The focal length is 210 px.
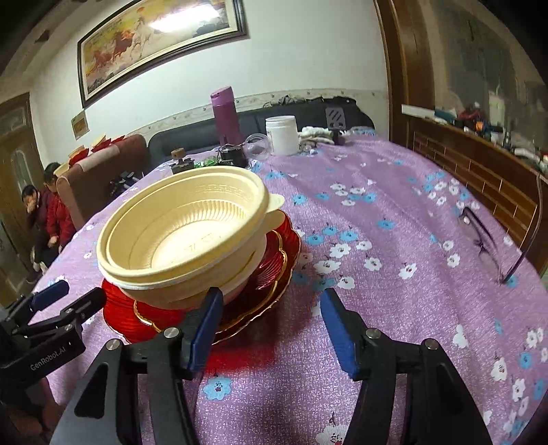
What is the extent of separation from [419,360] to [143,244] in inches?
8.96

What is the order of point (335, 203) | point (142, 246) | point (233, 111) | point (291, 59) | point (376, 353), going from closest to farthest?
point (376, 353), point (142, 246), point (335, 203), point (233, 111), point (291, 59)

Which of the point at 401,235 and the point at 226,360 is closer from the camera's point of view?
the point at 226,360

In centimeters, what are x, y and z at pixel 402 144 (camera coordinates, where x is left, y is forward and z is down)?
(-106.3, 133.1, -73.7)

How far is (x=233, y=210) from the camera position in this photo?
0.197 m

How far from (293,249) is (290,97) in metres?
1.729

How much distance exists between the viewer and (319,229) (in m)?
0.266

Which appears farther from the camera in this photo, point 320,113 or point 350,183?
point 320,113

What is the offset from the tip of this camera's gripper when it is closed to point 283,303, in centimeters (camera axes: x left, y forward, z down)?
(-1.1, 5.2, 2.4)

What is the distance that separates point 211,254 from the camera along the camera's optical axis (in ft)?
0.364

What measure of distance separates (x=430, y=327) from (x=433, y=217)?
198 millimetres

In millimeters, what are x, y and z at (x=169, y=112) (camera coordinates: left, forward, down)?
(923, 1517, -1134)

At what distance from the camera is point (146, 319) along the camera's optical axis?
146mm

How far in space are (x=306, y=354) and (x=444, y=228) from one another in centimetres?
25.2

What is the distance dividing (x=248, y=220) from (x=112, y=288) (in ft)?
0.533

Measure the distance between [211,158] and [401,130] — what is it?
1542mm

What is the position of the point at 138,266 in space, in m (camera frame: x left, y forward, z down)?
(0.120, 0.164, 0.027)

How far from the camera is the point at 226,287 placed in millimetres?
129

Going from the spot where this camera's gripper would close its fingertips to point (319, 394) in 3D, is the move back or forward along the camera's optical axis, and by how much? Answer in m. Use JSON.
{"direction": "back", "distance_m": 0.022}

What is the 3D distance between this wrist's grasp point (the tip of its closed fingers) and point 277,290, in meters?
0.031

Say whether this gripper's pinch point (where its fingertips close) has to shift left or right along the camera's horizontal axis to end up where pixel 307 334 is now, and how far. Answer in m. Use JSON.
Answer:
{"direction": "right", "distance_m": 0.028}

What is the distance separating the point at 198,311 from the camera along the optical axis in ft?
0.290

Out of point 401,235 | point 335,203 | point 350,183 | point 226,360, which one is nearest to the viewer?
point 226,360

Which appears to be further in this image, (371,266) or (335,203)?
(335,203)

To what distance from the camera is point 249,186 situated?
0.169 metres

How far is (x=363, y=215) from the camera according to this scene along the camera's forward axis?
0.278 meters

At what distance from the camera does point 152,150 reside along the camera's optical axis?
4.840ft
